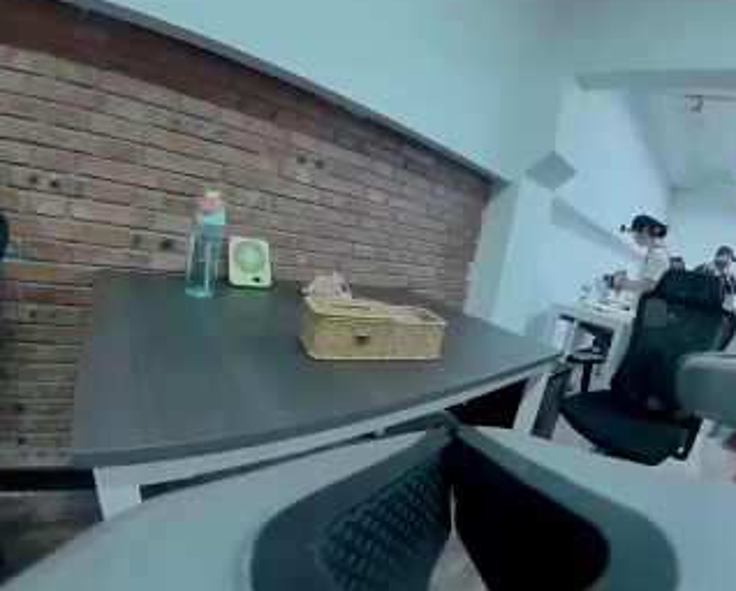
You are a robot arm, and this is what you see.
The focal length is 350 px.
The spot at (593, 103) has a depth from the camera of 83 inches.
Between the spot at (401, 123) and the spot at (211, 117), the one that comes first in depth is the spot at (211, 117).
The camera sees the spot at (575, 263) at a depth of 104 inches.
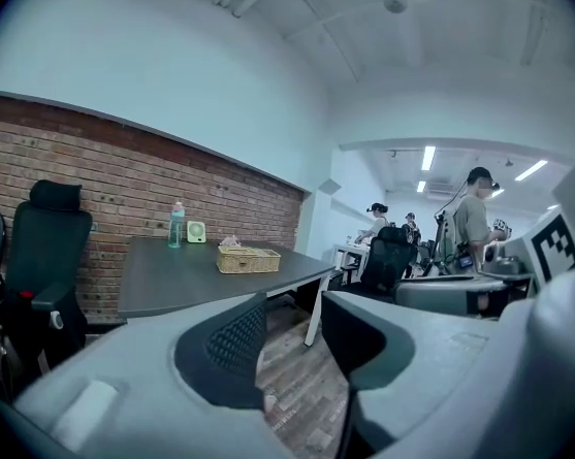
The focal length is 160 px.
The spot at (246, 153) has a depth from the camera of 46 inches.
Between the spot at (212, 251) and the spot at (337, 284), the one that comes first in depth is the spot at (212, 251).
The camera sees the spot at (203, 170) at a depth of 43 inches.
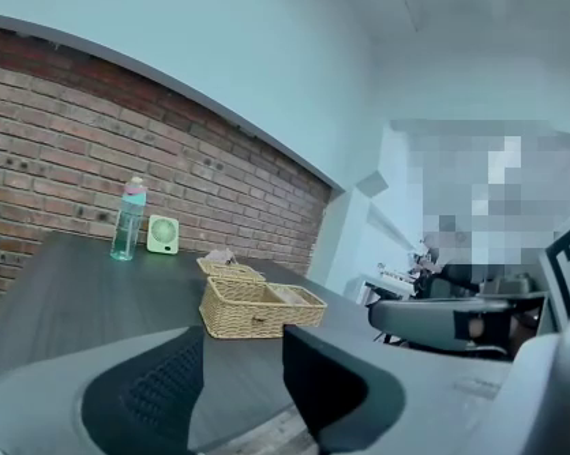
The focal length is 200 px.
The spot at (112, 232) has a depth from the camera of 26 inches.
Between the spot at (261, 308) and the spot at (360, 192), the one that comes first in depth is the spot at (261, 308).
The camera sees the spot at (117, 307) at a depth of 13 inches.
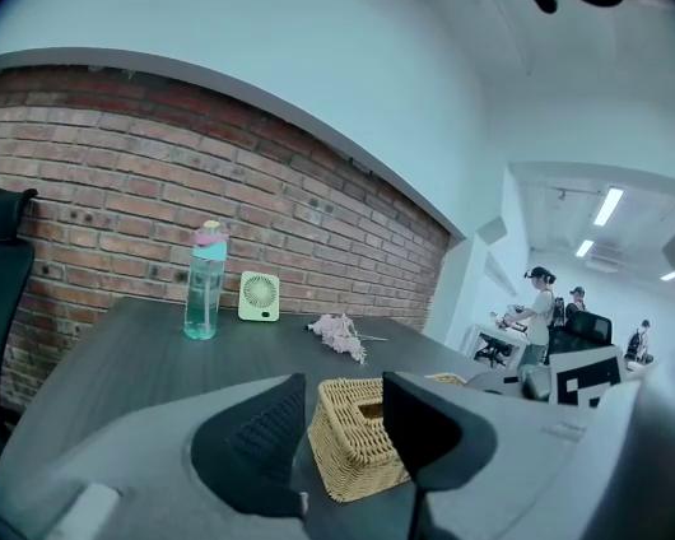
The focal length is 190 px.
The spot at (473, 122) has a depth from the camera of 43 inches.
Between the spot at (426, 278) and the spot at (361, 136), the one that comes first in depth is the spot at (361, 136).
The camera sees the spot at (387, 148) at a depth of 28 inches.
